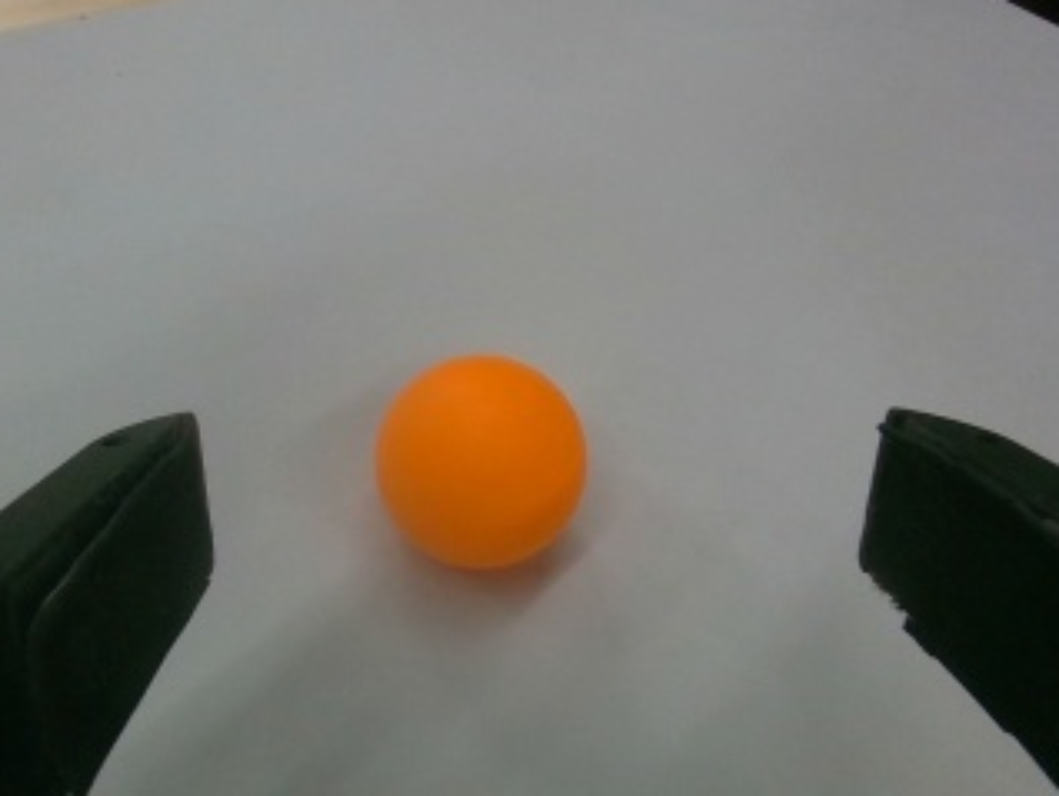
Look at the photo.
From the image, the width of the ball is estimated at 0.038 m.
